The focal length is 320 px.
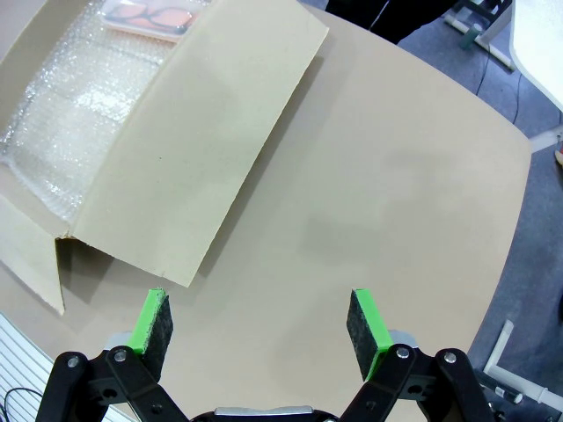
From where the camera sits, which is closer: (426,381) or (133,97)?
(426,381)

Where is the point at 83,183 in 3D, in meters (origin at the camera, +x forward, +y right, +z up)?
(0.332, -0.240, 0.041)

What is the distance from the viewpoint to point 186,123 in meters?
0.28

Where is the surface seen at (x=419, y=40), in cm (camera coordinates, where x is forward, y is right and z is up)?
(135.1, 70.2, 90.3)

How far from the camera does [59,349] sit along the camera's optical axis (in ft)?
1.06

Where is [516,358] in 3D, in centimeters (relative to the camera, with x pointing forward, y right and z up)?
(118.5, 119.1, -71.5)

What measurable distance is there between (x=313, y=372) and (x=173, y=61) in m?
0.36

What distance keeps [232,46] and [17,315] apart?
0.45 meters

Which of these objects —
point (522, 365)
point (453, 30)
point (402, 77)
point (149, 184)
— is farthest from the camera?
point (453, 30)

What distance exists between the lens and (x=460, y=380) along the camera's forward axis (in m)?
0.08

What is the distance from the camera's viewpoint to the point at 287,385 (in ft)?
1.08

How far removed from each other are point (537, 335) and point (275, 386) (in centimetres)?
166.0

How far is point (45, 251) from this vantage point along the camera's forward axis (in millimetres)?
243

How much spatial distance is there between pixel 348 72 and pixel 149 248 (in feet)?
1.02

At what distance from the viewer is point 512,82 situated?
1.36 metres

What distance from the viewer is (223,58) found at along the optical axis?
0.934 ft

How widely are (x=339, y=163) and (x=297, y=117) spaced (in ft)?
0.24

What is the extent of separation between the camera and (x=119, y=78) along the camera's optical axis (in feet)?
1.14

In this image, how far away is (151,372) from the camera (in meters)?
0.10

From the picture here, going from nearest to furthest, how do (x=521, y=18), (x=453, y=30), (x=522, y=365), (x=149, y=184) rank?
(x=149, y=184)
(x=521, y=18)
(x=522, y=365)
(x=453, y=30)

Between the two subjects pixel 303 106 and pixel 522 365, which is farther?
pixel 522 365

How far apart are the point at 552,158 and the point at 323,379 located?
1.86 meters

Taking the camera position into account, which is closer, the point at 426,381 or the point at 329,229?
the point at 426,381
